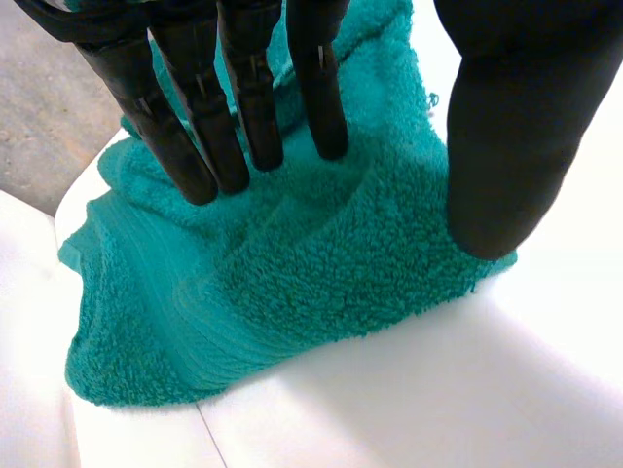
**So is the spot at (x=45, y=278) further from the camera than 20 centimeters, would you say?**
yep

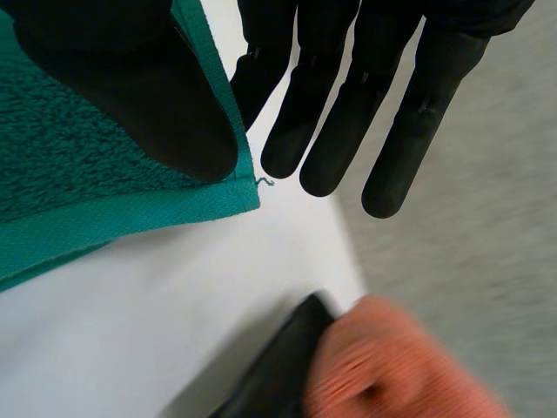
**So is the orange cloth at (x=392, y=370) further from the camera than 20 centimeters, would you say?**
nope

